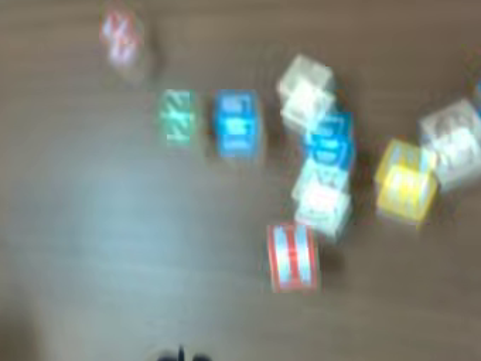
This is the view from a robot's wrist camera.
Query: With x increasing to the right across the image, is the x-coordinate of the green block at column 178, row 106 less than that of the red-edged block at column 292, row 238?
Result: yes
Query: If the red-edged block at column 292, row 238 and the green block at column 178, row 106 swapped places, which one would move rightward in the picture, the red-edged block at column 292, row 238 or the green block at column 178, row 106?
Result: the green block
